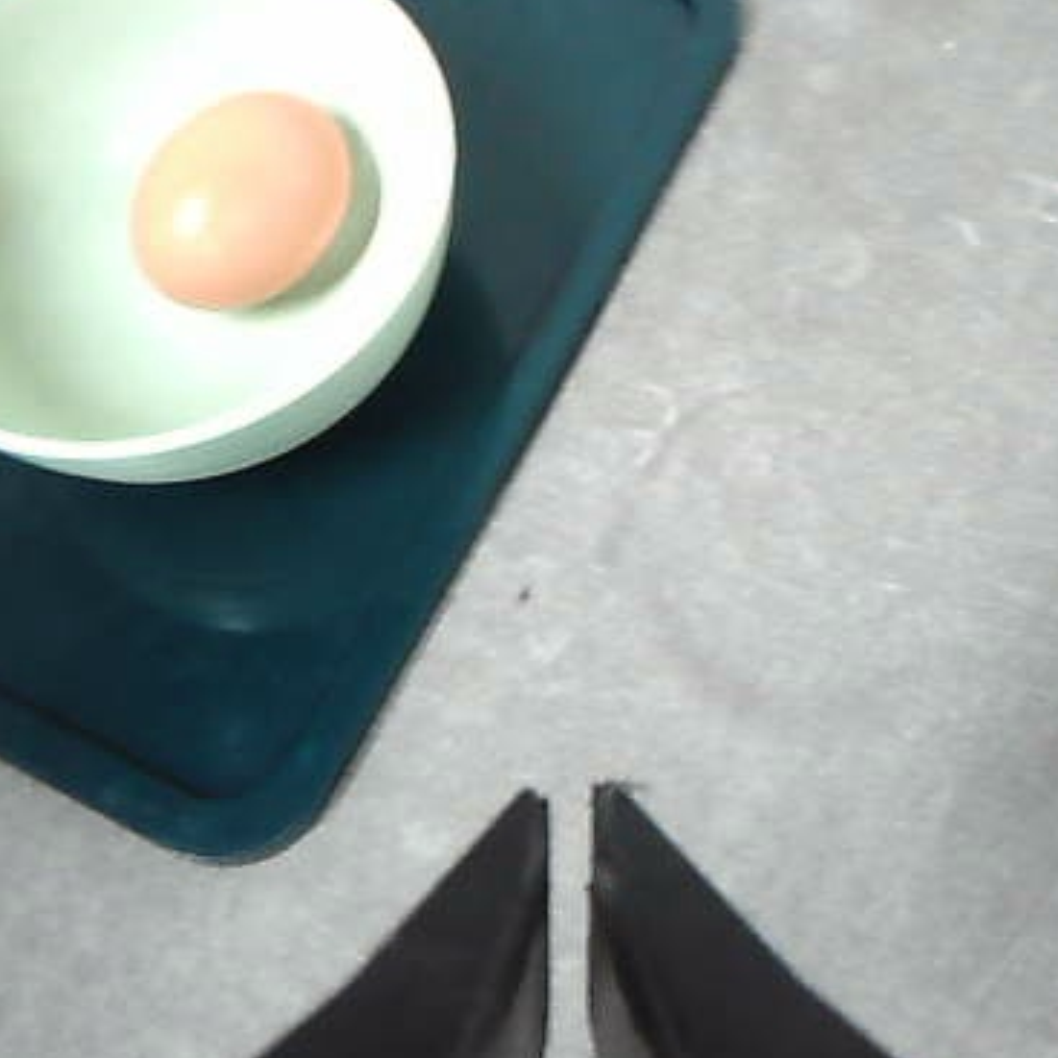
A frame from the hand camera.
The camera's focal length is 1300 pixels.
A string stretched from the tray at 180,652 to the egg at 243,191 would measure 10.7 centimeters.
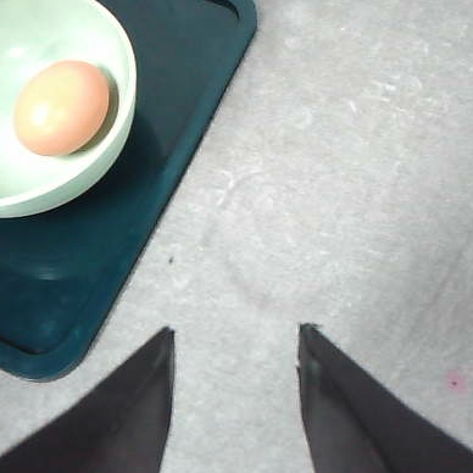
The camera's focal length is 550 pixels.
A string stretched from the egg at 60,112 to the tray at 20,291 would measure 9.8 centimeters.
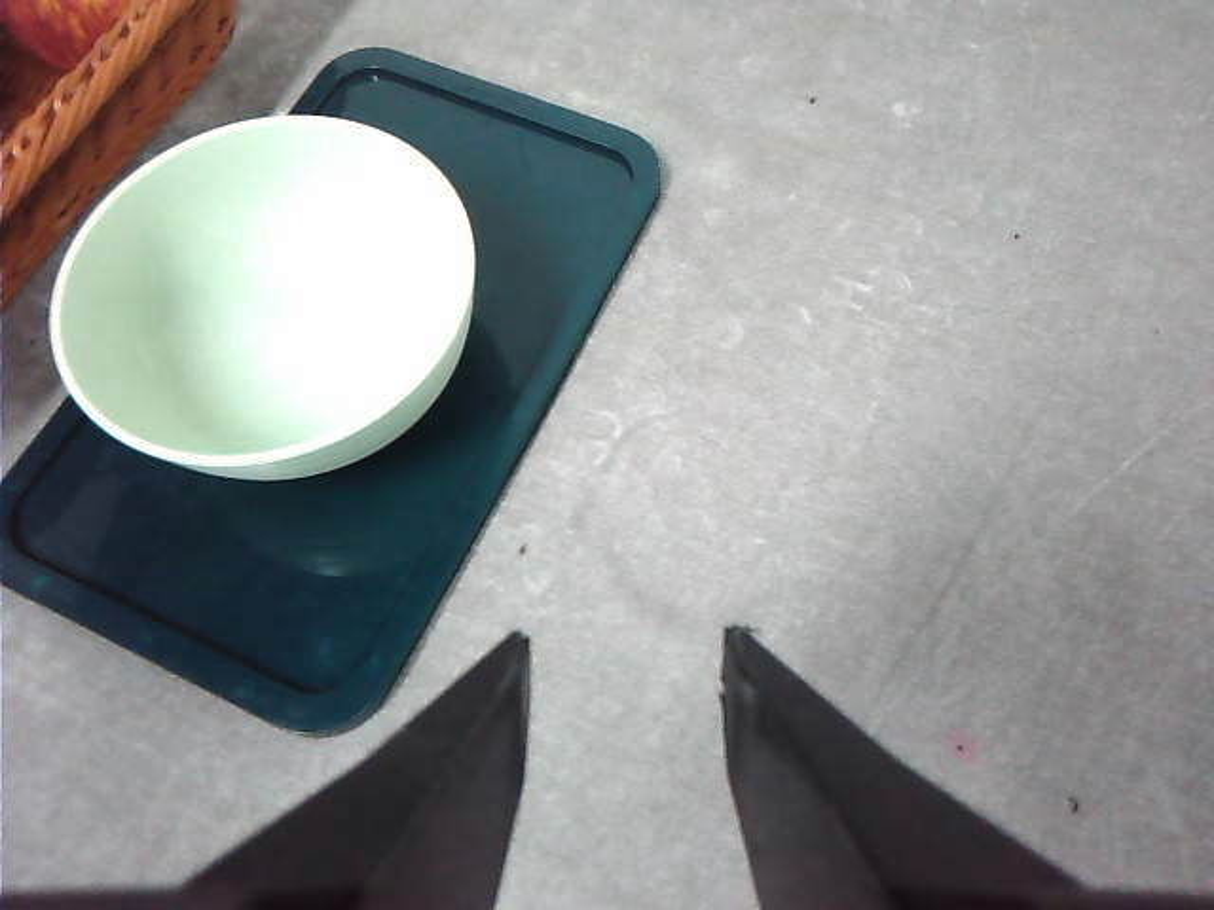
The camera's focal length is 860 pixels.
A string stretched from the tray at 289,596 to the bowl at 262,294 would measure 11.7 centimeters.
